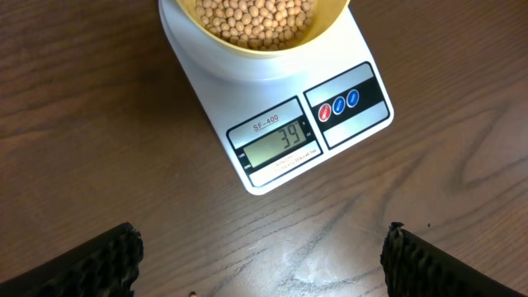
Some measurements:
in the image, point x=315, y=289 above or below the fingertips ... below
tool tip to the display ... 14.0 cm
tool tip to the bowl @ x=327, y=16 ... 15.6 cm
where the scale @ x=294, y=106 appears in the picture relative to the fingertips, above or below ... above
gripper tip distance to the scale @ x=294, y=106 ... 15.0 cm
